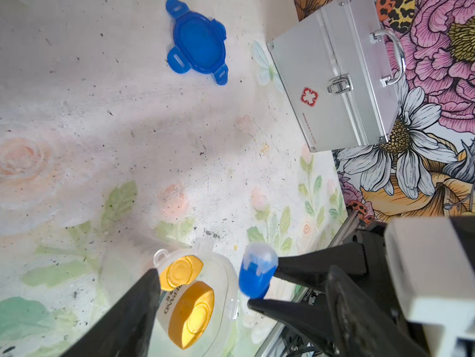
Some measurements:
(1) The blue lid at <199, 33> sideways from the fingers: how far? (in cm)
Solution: Close to 7.3 cm to the left.
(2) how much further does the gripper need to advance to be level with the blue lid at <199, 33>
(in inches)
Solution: Roughly 12.4 in.
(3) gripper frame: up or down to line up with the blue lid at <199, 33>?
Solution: Go up.
